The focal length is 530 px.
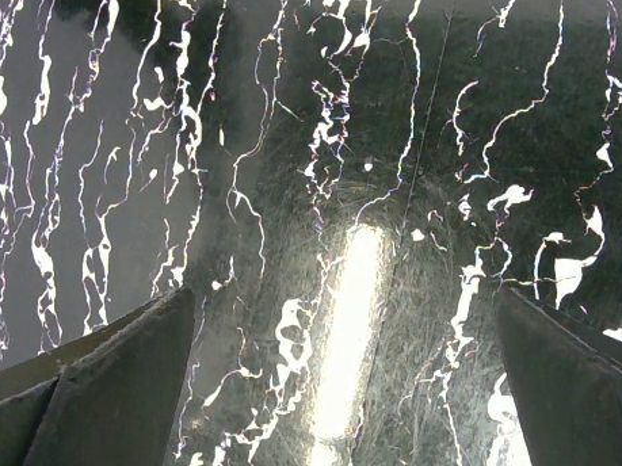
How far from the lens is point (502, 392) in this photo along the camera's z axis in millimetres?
271

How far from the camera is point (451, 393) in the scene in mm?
283

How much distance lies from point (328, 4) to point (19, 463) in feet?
0.98

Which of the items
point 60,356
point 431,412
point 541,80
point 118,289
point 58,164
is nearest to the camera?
point 60,356

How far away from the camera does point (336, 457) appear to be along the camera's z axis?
311mm

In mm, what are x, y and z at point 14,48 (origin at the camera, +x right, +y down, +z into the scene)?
(-232, -145, 431)

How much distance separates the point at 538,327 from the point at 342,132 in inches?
8.46

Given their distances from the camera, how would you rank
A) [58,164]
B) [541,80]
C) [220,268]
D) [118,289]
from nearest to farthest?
[541,80], [220,268], [118,289], [58,164]

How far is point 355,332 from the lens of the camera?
1.006 feet

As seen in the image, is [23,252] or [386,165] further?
[23,252]

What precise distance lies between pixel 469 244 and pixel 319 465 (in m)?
0.16

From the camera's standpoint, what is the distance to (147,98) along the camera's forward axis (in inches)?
14.71

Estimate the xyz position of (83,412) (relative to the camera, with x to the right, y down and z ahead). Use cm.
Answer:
(-3.8, 3.0, 9.1)

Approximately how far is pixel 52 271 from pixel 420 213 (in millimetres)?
285

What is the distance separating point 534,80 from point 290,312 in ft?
0.62

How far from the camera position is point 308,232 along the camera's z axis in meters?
0.32

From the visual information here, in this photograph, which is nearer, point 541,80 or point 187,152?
point 541,80

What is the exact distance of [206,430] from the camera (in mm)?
351

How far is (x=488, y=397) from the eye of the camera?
0.900 feet

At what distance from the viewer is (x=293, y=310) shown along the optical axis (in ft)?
1.06

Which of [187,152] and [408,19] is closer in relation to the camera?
[408,19]

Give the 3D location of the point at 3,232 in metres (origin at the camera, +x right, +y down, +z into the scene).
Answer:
(-0.242, 0.000, 0.435)

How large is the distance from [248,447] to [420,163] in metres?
0.21
